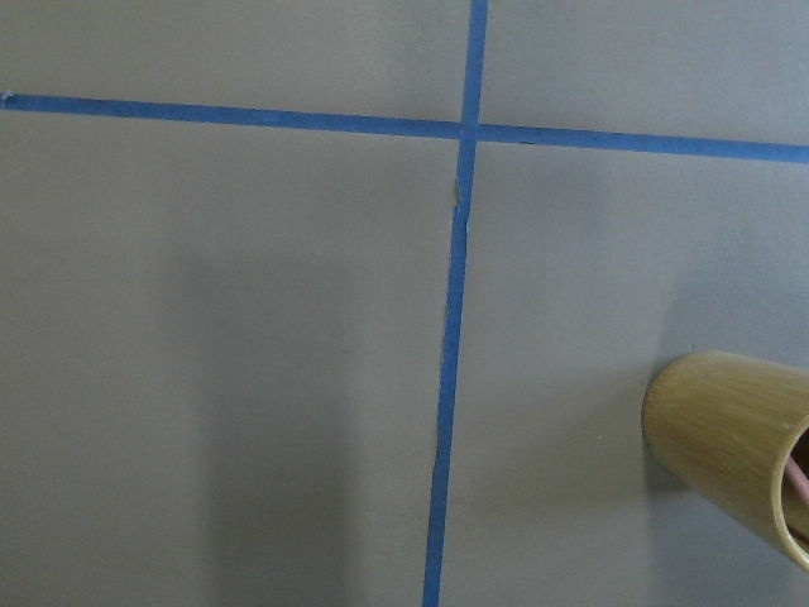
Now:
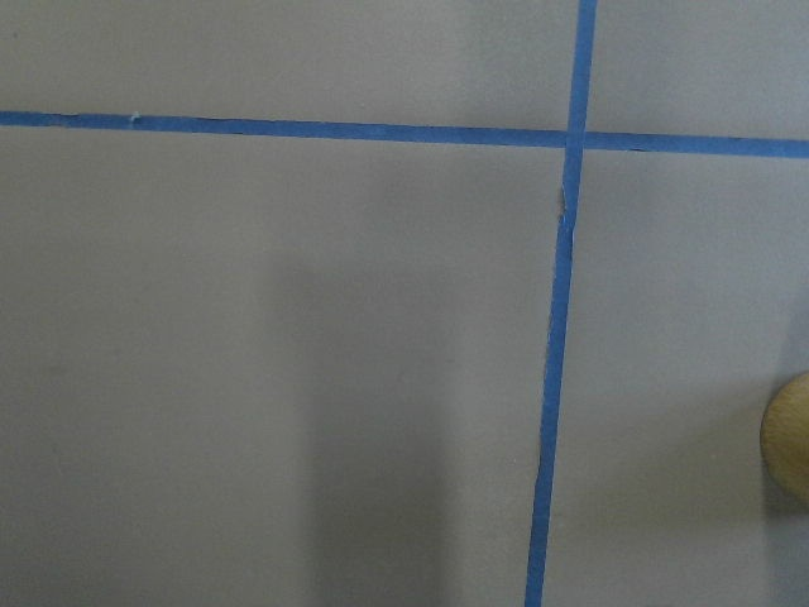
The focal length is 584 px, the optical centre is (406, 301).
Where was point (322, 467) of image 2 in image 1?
[218, 463]
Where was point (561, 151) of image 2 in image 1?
[456, 142]
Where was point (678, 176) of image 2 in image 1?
[566, 169]
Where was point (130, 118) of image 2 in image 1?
[3, 96]
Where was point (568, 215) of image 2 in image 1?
[462, 206]
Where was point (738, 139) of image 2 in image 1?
[621, 135]
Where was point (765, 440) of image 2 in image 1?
[645, 421]
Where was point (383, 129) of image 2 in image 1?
[277, 116]
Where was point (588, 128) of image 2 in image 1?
[481, 120]
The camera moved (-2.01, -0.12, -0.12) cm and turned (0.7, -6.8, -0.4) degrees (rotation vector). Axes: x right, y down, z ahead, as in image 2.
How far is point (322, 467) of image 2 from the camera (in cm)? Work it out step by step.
Same point in image 1: (218, 463)
Lens distortion: small
With the camera's turn undone = (218, 463) rotated by (-0.7, 6.8, 0.4) degrees = (290, 465)
Parallax in x = 290 - 322 = -32 px
Pixels from centre = 290 - 406 = -116 px
Depth = (focal length · move right - pixels from centre · move ahead) / parallax = (584 · (-2.01) - (-116) · (-0.12)) / (-32) = (-1173.84 - 13.92) / (-32) = -1187.76 / (-32) = 37.1 cm
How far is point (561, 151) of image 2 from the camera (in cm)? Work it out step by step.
Same point in image 1: (456, 142)
Lens distortion: small
With the camera's turn undone = (456, 142) rotated by (-0.7, 6.8, 0.4) degrees = (528, 148)
Parallax in x = 528 - 561 = -33 px
Pixels from centre = 528 - 406 = 122 px
Depth = (focal length · move right - pixels from centre · move ahead) / parallax = (584 · (-2.01) - 122 · (-0.12)) / (-33) = (-1173.84 - (-14.64)) / (-33) = -1159.2 / (-33) = 35.1 cm
